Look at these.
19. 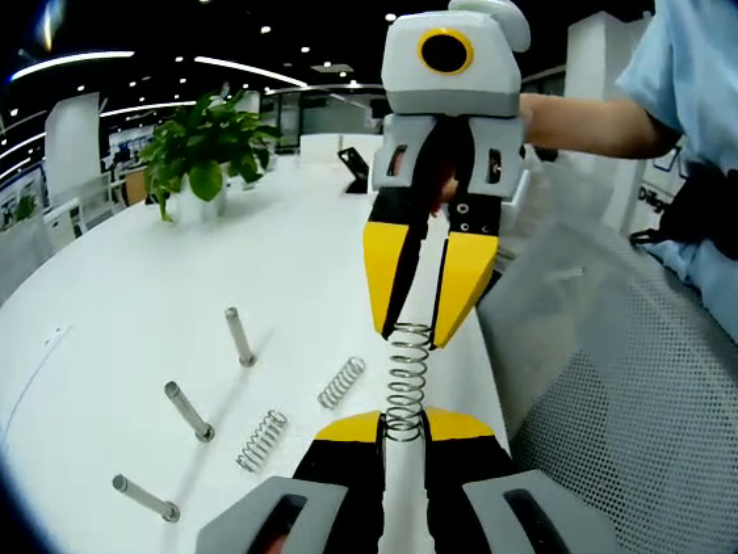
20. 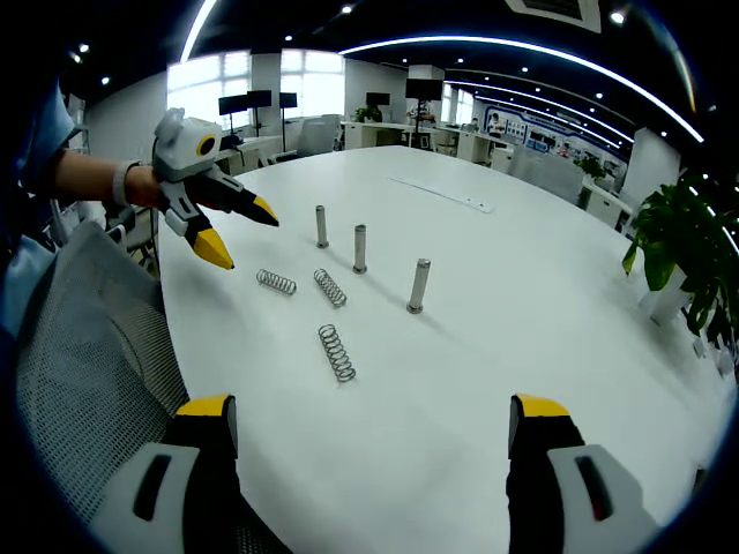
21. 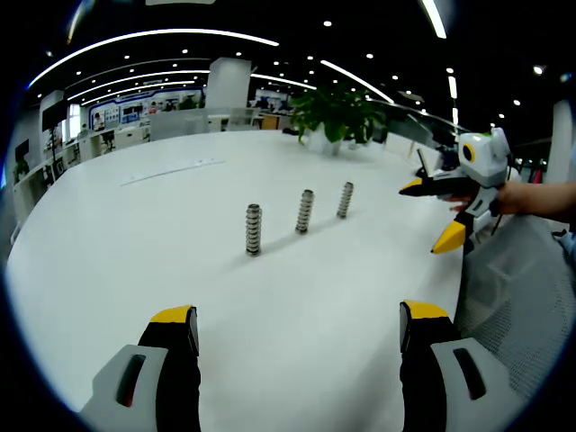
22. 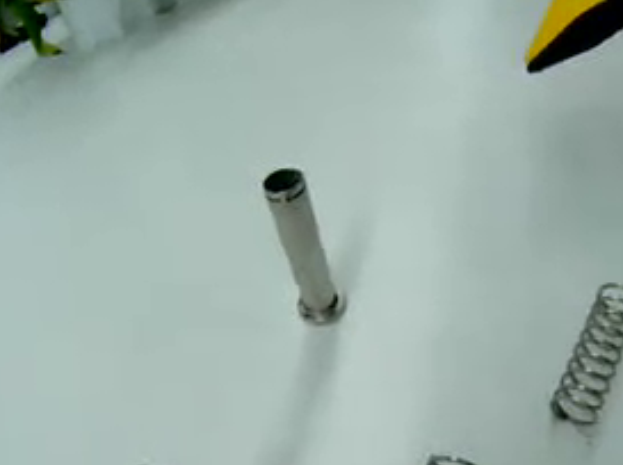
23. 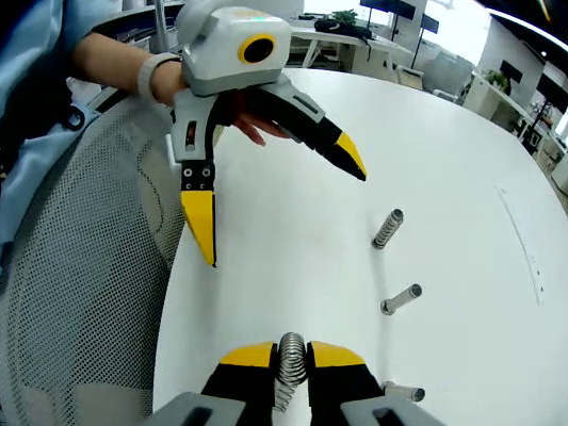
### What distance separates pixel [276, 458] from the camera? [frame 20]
5.1 inches

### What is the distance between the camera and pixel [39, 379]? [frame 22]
7.2 inches

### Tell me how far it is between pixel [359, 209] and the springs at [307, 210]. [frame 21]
6.0 inches

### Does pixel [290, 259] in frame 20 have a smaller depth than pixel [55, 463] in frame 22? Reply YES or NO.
NO

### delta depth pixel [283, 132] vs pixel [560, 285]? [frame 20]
141.7 inches

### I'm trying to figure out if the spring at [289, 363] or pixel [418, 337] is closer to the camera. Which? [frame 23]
the spring at [289, 363]

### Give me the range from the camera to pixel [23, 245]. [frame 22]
10.1 inches

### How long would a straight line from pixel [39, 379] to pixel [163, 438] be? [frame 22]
3.0 inches

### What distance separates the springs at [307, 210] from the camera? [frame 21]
9.2 inches

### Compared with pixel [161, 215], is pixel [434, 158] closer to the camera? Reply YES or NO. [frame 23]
NO

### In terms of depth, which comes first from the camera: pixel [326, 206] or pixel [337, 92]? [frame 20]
pixel [326, 206]

